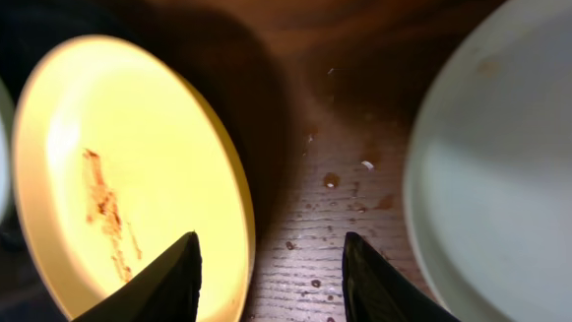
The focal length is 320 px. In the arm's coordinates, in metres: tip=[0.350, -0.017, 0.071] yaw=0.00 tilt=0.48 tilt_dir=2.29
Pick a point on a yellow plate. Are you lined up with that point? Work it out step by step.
Yellow plate: pixel (107, 103)
Spot straight below the gripper: (318, 198)
Offset right in the picture ≈ -0.130 m
Offset up in the picture ≈ 0.052 m
Picture right, in the arm's axes = (cos(yaw), sin(yaw)) = (cos(0.00), sin(0.00)) = (1.000, 0.000)
Picture up, in the arm's axes = (-sin(yaw), cos(yaw)) = (0.000, 1.000)
Move = offset right * picture right + offset up * picture up = -0.130 * (1.000, 0.000) + 0.052 * (0.000, 1.000) = (-0.130, 0.052) m
New position = tip + move = (0.350, -0.017) + (-0.130, 0.052) = (0.220, 0.035) m
Length of the move = sqrt((-0.130)^2 + 0.052^2) = 0.140 m
Lined up (within 0.02 m)? 0.140 >= 0.02, so no
